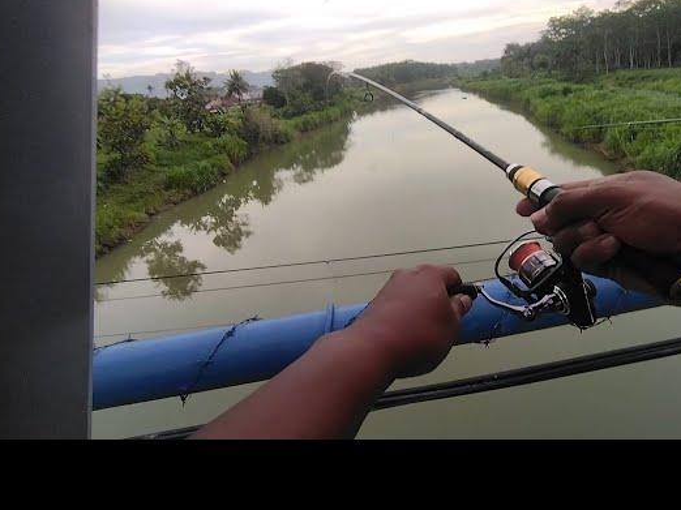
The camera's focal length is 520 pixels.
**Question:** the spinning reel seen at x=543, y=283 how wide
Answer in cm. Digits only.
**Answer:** 7.2

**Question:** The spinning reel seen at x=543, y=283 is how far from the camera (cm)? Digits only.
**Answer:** 49.7

